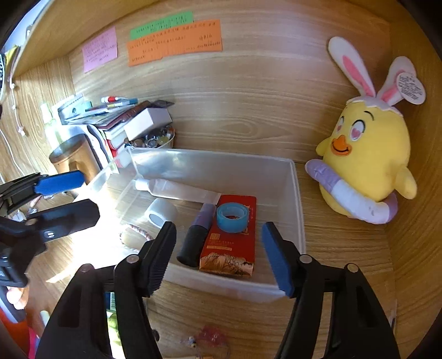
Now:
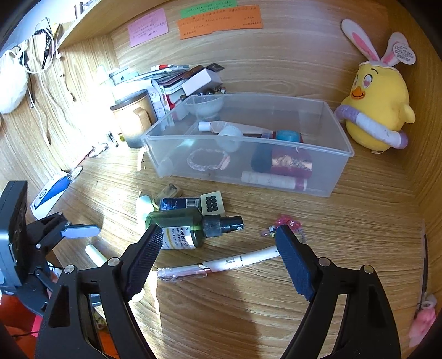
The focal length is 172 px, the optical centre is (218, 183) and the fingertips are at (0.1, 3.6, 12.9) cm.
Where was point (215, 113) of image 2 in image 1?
[154, 169]
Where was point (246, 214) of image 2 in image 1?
[169, 316]
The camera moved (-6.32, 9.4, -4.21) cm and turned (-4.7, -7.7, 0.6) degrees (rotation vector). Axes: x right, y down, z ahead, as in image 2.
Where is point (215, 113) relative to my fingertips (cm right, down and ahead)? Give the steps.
Match in image 1: (154, 169)
Lens distortion: too large to triangulate
Estimated depth ≈ 32.3 cm
Right of the camera ≈ -0.6 cm
Down from the camera ≈ -13.9 cm
From the fingertips = (right, down, depth) − fingertips = (-0.6, -13.9, 32.3) − (0.1, 3.6, 12.9) = (-0.7, -17.5, 19.4) cm
Between the fingers? no
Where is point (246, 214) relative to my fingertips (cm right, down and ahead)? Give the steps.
Match in image 1: (169, 316)
Lens distortion: too large to triangulate
Estimated depth ≈ 19.3 cm
Right of the camera = (x − centre x) × depth / focal length = (246 − 218) × 19.3 / 172 = 3.1 cm
Down from the camera = (y − centre y) × depth / focal length = (214 − 183) × 19.3 / 172 = 3.5 cm
From the fingertips = (right, down, depth) − fingertips = (3.1, 3.5, 19.3) − (0.1, 3.6, 12.9) = (3.0, -0.1, 6.4) cm
Between the fingers? no
